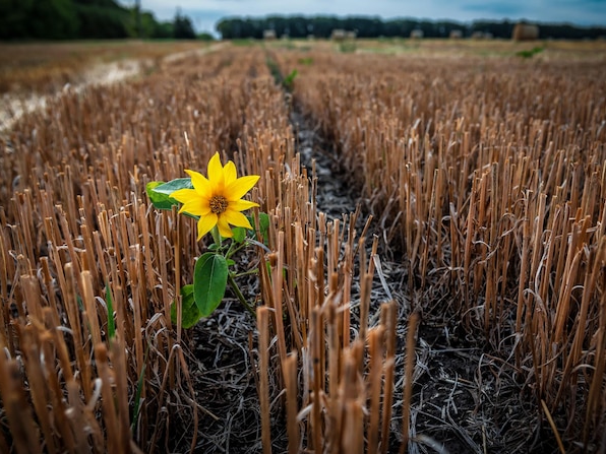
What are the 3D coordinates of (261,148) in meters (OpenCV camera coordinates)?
(-0.16, -0.31, 1.71)

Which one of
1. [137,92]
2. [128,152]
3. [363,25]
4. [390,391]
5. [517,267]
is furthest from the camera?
[363,25]

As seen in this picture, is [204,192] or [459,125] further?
[459,125]

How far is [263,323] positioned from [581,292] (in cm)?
95

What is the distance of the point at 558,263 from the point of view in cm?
114

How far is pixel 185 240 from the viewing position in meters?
1.39

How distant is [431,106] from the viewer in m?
3.14

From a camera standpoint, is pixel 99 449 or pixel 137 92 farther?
pixel 137 92

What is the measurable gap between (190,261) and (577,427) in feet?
3.71

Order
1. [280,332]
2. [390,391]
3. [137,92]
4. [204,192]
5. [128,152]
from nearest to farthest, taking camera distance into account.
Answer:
[390,391]
[280,332]
[204,192]
[128,152]
[137,92]

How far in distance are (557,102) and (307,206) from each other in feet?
9.65

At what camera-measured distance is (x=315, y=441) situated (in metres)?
0.72

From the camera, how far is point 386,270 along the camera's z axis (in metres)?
1.71

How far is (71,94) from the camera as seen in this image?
4.30 metres

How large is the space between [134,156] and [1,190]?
0.84 meters

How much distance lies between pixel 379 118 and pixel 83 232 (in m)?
2.12

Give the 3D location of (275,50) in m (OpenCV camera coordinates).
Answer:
(-1.04, -6.56, 16.25)

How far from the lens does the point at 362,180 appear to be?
249 cm

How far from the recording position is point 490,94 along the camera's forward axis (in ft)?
12.3

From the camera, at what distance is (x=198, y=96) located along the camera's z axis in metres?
3.43

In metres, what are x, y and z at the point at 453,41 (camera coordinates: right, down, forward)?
(8.77, -10.82, 25.62)

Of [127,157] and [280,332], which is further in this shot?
[127,157]

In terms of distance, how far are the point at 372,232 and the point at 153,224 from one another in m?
1.03
